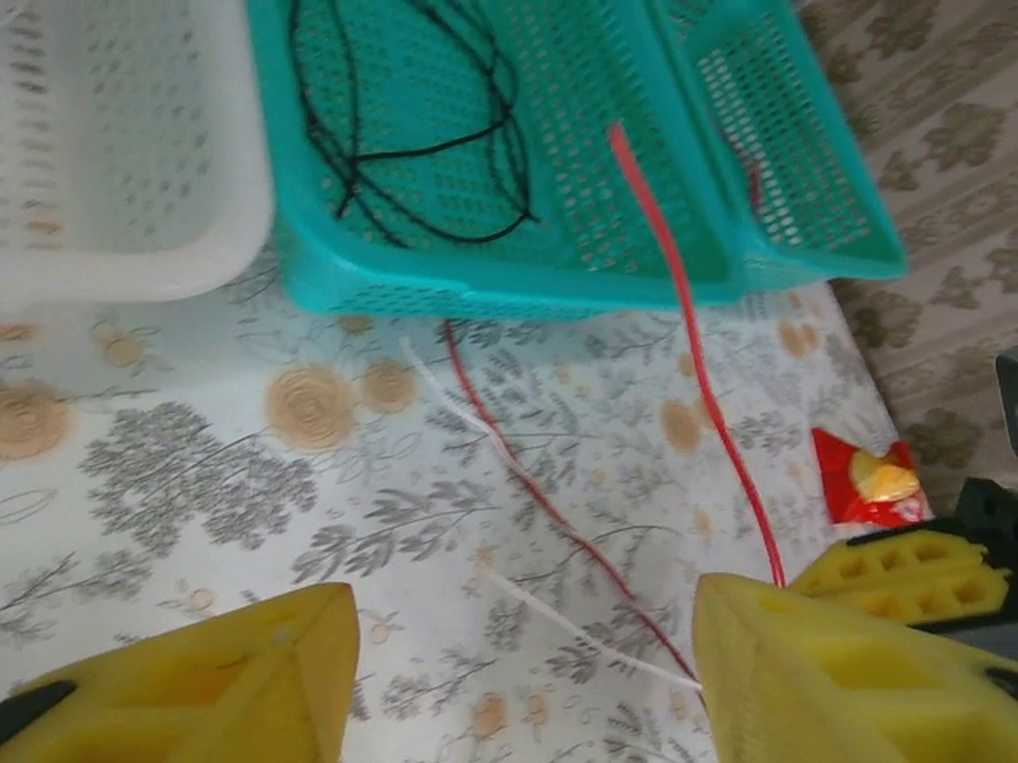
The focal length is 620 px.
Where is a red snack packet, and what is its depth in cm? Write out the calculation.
Location: (870, 488)
Edges: (822, 484), (913, 466)
Span in the image = sqrt((913 - 822)^2 + (484 - 466)^2) = 93 px
Physical span: about 8.2 cm
Distance = focal length * physical span / span in the image = 620 * 8.2 / 93 = 54.7 cm
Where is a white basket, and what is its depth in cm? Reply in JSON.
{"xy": [135, 191], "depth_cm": 23.2}
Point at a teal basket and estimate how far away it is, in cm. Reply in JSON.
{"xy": [595, 62], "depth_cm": 41.6}
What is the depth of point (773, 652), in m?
0.068
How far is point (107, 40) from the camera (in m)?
0.262
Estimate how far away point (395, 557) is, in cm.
28.1
